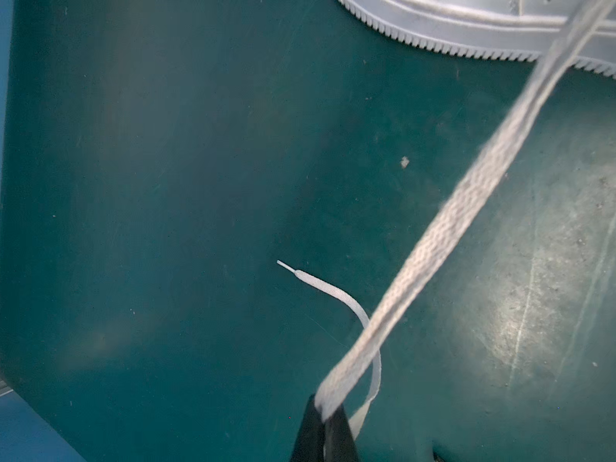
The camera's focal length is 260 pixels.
How far does the camera sit from the surface at column 36, row 378?
A: 72.7 cm
B: 26.3 cm
C: 36.9 cm
D: 51.8 cm
Answer: C
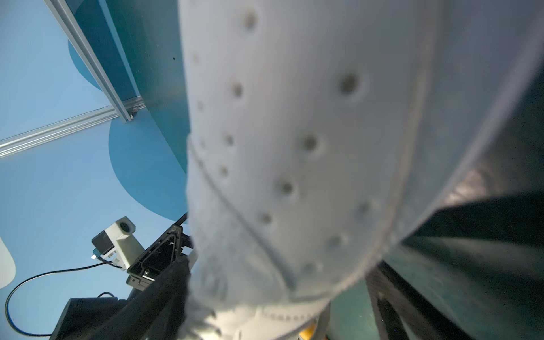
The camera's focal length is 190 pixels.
How far does the camera sit from the surface at column 497, row 296?
A: 7.0 cm
B: 3.3 cm
Answer: A
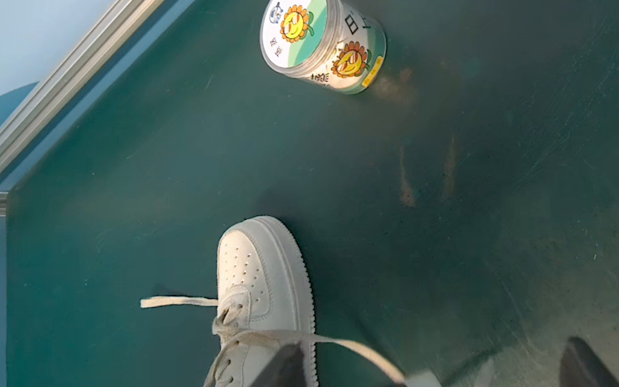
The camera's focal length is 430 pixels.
How far does the camera sit from the surface at column 555, row 212?
A: 29.2 cm
B: 6.2 cm
C: 17.4 cm
D: 10.4 cm
Answer: A
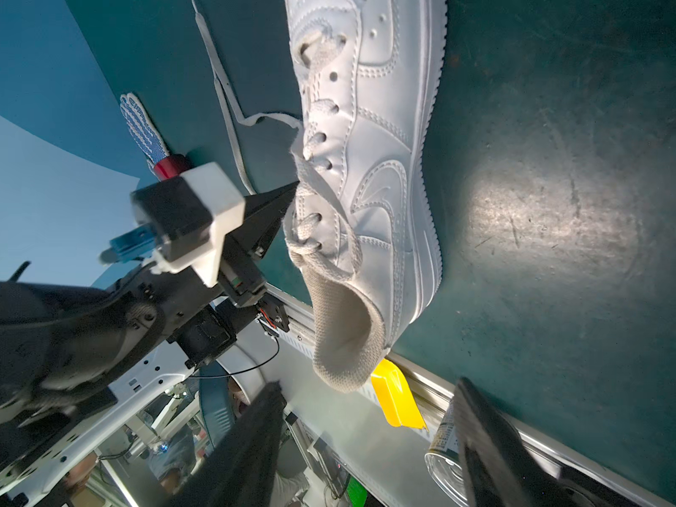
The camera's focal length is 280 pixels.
How far does the camera sit from the surface at column 350, row 361?
A: 39.2 cm
B: 20.2 cm
C: 75.9 cm
Answer: B
